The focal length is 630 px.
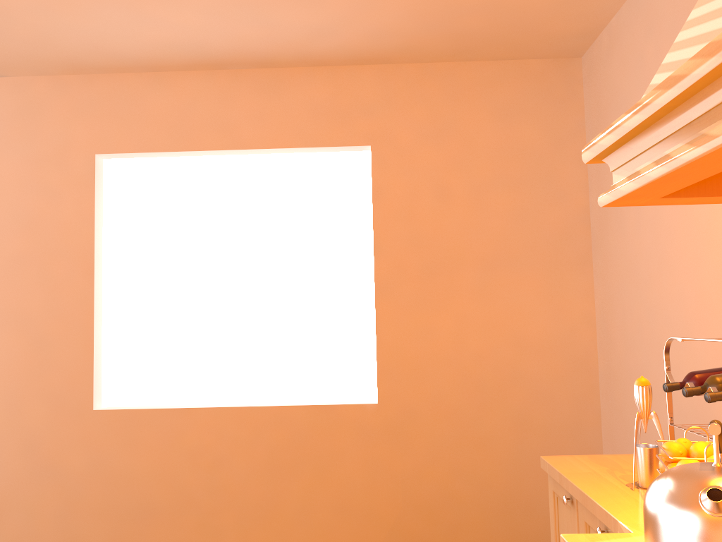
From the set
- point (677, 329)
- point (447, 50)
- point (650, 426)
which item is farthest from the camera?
point (447, 50)

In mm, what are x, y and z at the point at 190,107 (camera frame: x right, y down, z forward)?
(-919, -881, 3375)

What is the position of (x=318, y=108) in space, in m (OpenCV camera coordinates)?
(-0.23, -0.87, 3.36)

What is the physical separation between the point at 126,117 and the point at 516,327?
2.36m

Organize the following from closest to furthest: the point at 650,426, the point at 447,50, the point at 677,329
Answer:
the point at 677,329 < the point at 650,426 < the point at 447,50

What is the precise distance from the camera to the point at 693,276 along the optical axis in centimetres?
224

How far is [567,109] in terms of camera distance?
10.9ft

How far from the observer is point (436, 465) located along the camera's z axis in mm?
3200

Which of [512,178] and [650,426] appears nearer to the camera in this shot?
[650,426]

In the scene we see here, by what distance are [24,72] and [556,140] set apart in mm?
2869

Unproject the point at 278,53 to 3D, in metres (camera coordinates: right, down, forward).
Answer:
(-0.42, -1.11, 3.21)

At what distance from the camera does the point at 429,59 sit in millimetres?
3324

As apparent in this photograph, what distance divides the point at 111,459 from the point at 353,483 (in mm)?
1263

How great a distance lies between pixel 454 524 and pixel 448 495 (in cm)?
15

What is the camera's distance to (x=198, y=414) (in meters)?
3.25

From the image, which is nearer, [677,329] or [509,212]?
[677,329]

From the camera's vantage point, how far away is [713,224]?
2.10 metres

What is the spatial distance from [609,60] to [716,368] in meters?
1.72

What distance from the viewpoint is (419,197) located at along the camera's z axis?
331cm

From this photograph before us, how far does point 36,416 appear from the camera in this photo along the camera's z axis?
327 centimetres

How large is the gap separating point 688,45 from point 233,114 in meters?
2.66

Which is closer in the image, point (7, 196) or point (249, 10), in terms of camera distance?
point (249, 10)

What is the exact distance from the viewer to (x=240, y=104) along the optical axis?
337 centimetres
